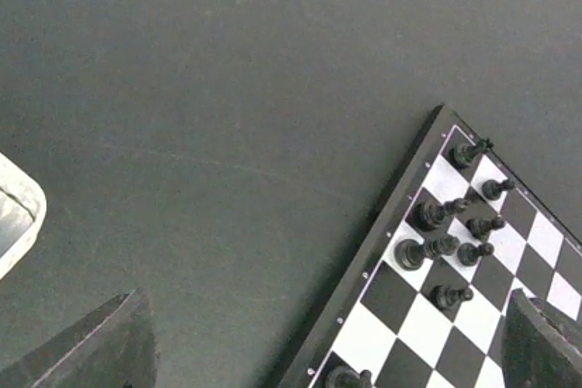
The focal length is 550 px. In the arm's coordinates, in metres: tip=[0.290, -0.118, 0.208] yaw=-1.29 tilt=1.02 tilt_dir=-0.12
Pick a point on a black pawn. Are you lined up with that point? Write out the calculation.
Black pawn: at (471, 252)
Spot straight below the gripper: (102, 371)
Error right in the picture: about 0.210 m
Error up in the picture: about 0.078 m
Picture right, in the arm's axes = (cos(yaw), sin(yaw)) = (cos(-1.29), sin(-1.29)) = (0.277, -0.961)
Picture up, in the arm's axes = (-sin(yaw), cos(yaw)) = (0.961, 0.277)
Move = error right * picture right + error up * picture up = 0.210 * (0.277, -0.961) + 0.078 * (0.961, 0.277) = (0.133, -0.180) m
Target = tip + move = (0.290, -0.118) + (0.133, -0.180) = (0.423, -0.298) m
Length of the move = sqrt(0.133^2 + (-0.180)^2) = 0.224 m
Lined up (within 0.02 m)? 0.224 >= 0.02, so no
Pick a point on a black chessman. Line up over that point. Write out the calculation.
Black chessman: at (349, 385)
Spot straight below the gripper: (102, 371)
Error right in the picture: about 0.121 m
Error up in the picture: about -0.003 m
Picture right, in the arm's axes = (cos(yaw), sin(yaw)) = (cos(-1.29), sin(-1.29)) = (0.277, -0.961)
Picture up, in the arm's axes = (-sin(yaw), cos(yaw)) = (0.961, 0.277)
Move = error right * picture right + error up * picture up = 0.121 * (0.277, -0.961) + (-0.003) * (0.961, 0.277) = (0.031, -0.117) m
Target = tip + move = (0.290, -0.118) + (0.031, -0.117) = (0.321, -0.235) m
Length of the move = sqrt(0.031^2 + (-0.117)^2) = 0.121 m
Lined up already (within 0.02 m)? 0.121 >= 0.02, so no
